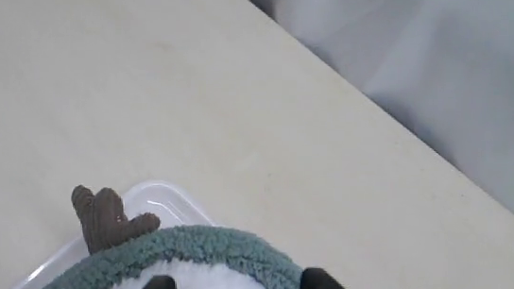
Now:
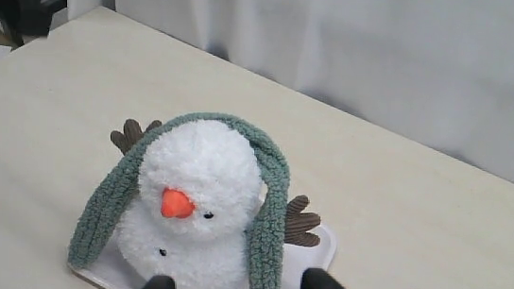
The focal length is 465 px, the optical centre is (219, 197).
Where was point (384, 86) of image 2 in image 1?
[505, 137]
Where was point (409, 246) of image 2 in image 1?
out of view
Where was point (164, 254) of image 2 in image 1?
out of view
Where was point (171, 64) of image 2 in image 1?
[183, 9]
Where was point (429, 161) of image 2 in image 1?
out of view
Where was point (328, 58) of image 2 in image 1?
[432, 69]
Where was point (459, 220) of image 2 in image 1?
out of view
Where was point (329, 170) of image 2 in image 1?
[388, 253]
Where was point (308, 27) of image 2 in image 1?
[417, 16]
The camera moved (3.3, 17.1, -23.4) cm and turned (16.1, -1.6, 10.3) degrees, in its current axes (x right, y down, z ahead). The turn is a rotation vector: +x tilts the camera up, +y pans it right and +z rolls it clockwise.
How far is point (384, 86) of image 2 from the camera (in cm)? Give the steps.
Same point in image 1: (505, 137)
Lens distortion: small
With the camera's turn undone = (505, 137) rotated by (-16.1, 1.6, -10.3) degrees = (516, 216)
Shift in x = 516 - 384 = 132 px
Pixels from centre = 516 - 219 = 297 px
Depth = (focal length × move right - pixels from centre × move ahead) / shift = (465 × 3.3 - 297 × (-23.4)) / 132 = (1534.5 - (-6949.8)) / 132 = 8484.3 / 132 = 64.3 cm
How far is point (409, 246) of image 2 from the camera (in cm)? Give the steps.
Same point in image 1: out of view, so can't triangulate
Depth ≈ 54.9 cm
